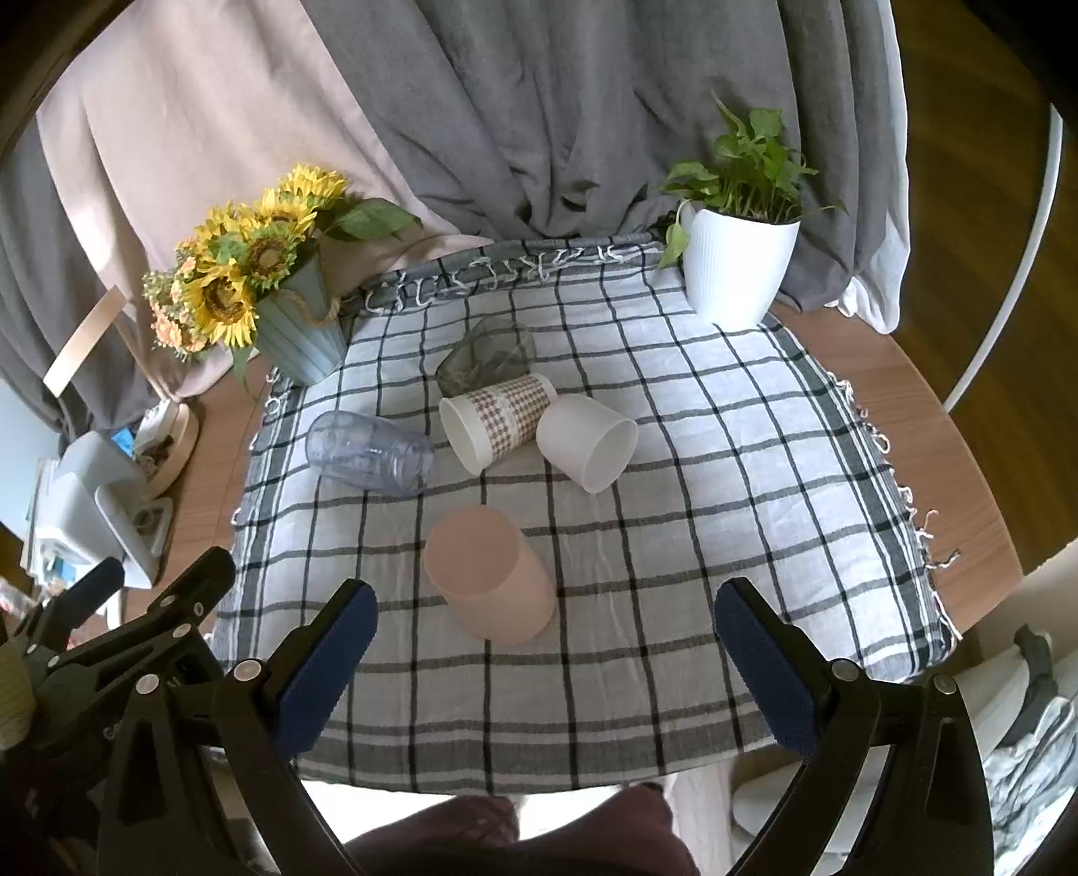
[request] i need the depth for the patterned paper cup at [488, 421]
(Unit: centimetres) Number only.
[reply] 33.5
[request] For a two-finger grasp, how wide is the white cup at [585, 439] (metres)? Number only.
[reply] 0.085
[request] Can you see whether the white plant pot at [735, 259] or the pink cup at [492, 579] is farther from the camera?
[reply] white plant pot
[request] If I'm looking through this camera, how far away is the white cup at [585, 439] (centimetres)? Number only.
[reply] 31.1
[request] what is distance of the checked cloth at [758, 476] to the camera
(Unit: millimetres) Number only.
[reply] 342
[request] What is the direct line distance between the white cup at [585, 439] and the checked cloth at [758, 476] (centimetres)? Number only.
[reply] 16.9
